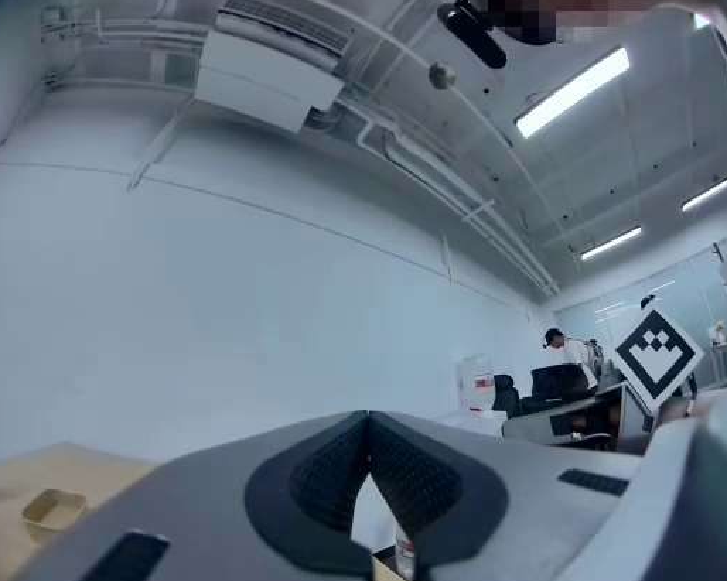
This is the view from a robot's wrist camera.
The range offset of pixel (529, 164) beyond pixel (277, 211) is 1.15 metres.
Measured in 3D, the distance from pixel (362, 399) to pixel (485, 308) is 2.05 metres.
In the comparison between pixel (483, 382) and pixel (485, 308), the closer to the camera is pixel (483, 382).
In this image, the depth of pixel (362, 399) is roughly 1.15 metres.
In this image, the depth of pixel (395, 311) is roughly 1.56 metres.
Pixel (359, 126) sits 1.90 metres from the camera.
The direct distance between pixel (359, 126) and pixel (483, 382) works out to 2.63 metres.
